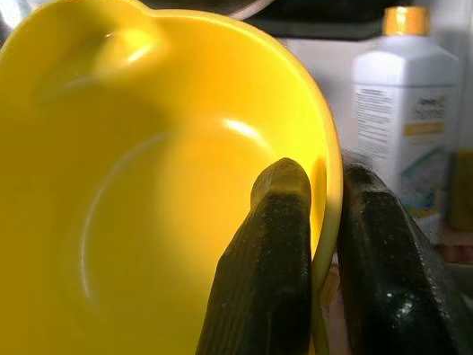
In photo terms, if a rope tied to the yellow bowl seen at column 144, row 116 is pulled rightwards, does the yellow bowl seen at column 144, row 116 move away from the centre or toward the centre? Toward the centre.
If you stood in front of the camera looking at it, would the yellow lid be on your left? Yes.
